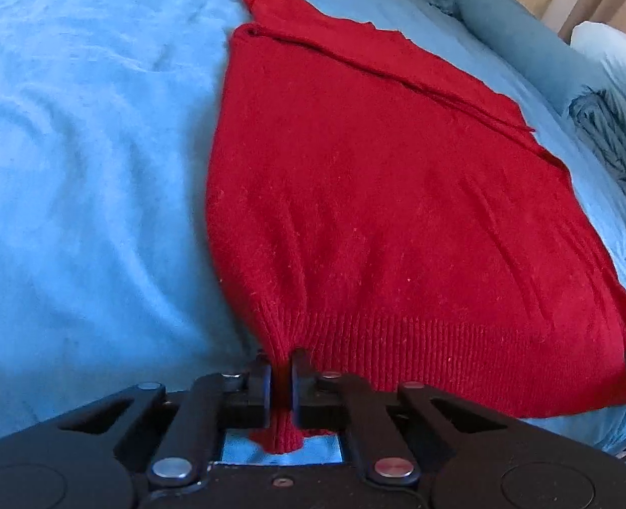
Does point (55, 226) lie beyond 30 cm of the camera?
no
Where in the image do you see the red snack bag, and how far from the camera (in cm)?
No red snack bag in view, so I can't say.
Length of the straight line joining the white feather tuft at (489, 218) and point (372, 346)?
I can't spot any white feather tuft.
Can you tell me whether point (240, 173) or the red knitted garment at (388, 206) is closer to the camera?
point (240, 173)
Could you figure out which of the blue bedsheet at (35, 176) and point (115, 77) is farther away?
point (115, 77)
